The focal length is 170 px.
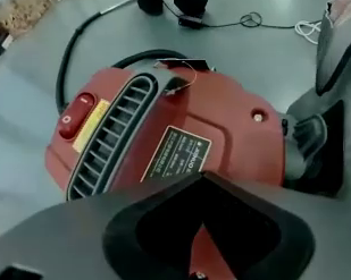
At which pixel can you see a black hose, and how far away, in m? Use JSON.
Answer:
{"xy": [65, 63], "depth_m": 0.917}

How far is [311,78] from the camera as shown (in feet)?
1.822

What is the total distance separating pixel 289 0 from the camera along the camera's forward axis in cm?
67.3

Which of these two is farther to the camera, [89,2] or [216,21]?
[89,2]

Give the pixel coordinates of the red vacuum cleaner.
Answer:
(180, 136)

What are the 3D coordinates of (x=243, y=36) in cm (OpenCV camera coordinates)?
(33.4, -50.1, 69.9)

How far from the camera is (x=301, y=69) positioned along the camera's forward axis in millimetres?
576

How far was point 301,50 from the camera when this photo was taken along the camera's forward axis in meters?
0.593

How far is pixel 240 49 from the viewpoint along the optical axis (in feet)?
2.250

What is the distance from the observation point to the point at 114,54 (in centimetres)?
87.9

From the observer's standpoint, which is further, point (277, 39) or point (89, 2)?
point (89, 2)

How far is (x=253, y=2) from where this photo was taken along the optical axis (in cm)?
74.1

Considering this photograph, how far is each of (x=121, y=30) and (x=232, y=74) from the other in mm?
789

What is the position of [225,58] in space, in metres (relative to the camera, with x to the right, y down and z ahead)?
(0.224, -0.366, 0.695)

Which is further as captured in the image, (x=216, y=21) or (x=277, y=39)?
(x=216, y=21)

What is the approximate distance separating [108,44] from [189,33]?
0.505 m

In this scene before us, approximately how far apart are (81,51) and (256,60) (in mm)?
1050

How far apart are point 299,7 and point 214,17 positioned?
0.538 meters

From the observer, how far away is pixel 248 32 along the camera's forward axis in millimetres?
699
